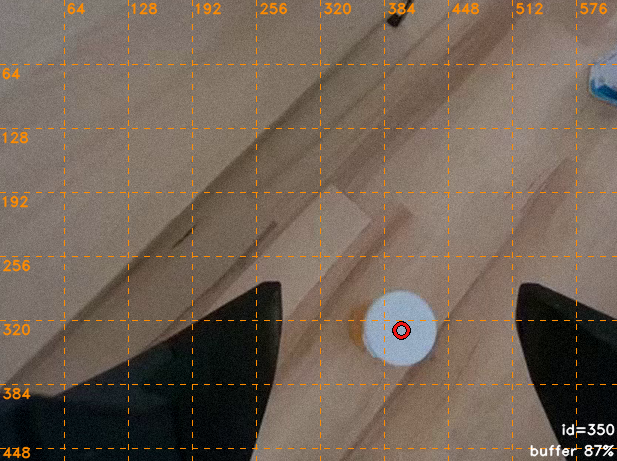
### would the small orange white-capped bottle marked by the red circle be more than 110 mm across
No

